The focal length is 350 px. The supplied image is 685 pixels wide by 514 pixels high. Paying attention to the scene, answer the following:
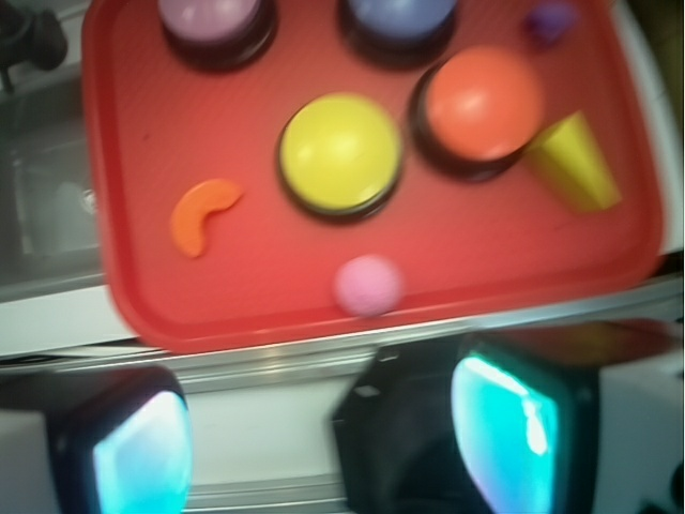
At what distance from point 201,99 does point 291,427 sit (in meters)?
0.245

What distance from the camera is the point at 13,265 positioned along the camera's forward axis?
263 mm

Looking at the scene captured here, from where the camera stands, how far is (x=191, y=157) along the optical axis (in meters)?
0.250

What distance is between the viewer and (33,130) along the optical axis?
261 millimetres

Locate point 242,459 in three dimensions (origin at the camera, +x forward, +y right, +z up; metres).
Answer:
(0.252, -0.061, -0.144)

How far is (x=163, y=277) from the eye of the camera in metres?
0.251

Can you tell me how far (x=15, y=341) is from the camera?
10.31 inches

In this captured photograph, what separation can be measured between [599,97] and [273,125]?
0.795 feet

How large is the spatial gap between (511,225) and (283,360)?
18.6cm

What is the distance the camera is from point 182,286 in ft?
0.822

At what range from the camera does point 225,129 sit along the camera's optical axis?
9.80 inches

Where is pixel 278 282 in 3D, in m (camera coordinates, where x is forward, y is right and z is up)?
(0.248, -0.033, -0.014)

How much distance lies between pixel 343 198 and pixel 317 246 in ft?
0.142

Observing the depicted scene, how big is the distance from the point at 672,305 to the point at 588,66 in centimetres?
19.1

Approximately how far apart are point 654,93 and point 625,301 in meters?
0.167

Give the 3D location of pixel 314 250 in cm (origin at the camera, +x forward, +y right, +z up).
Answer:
(24.7, -0.8, 0.8)

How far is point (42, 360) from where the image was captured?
261mm

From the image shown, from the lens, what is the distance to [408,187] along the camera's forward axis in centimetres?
24.5
